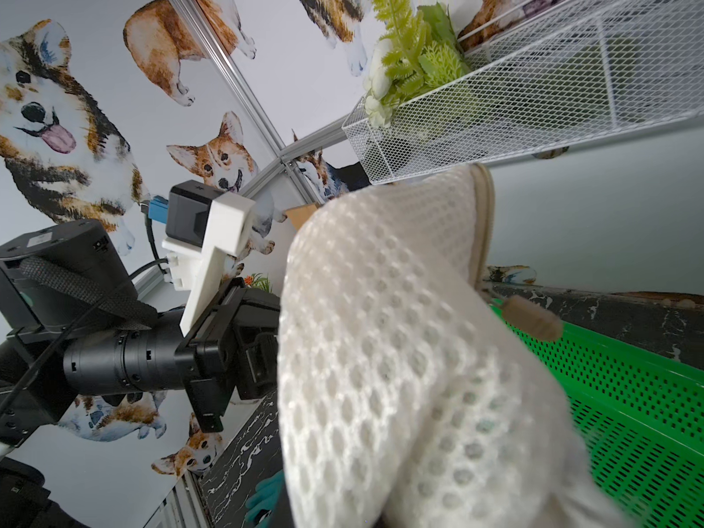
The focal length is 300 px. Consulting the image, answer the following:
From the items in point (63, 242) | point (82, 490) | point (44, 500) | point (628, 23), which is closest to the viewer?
point (63, 242)

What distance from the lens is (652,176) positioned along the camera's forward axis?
430mm

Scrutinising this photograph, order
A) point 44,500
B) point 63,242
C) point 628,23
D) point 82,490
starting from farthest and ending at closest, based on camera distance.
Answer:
point 82,490, point 44,500, point 628,23, point 63,242

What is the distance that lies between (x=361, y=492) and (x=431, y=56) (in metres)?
0.388

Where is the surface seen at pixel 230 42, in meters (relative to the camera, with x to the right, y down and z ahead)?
(-0.293, -0.497, 0.692)

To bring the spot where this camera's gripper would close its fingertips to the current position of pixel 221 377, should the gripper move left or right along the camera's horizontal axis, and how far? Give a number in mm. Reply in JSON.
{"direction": "left", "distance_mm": 87}

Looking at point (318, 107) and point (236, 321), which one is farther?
point (318, 107)

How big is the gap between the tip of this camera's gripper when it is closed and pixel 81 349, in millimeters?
232

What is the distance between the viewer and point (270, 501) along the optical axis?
55.1 cm

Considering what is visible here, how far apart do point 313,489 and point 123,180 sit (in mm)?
770

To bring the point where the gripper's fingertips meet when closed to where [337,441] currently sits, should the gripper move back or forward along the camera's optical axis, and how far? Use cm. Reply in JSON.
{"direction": "back", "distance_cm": 2.9}

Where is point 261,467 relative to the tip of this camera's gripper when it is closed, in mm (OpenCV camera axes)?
(-195, 369, 540)

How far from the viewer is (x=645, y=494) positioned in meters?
0.360

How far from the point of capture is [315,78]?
622 millimetres

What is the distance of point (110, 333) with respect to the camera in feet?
0.703

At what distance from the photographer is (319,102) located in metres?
0.659

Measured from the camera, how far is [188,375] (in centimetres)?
19.6

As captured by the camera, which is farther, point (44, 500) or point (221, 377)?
point (44, 500)

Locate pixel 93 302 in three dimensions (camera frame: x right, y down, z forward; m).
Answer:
(-0.188, 0.026, 0.198)

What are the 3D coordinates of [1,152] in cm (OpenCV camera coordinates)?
(-64.2, -19.1, 48.7)

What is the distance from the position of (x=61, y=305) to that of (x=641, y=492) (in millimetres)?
601

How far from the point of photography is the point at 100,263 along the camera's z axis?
0.199m

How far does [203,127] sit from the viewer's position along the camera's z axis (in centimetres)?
71.6

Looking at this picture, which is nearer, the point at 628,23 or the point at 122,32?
the point at 628,23

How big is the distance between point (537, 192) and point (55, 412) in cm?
66.9

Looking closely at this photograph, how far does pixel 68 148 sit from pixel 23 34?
19.3 centimetres

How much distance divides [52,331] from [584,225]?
0.693m
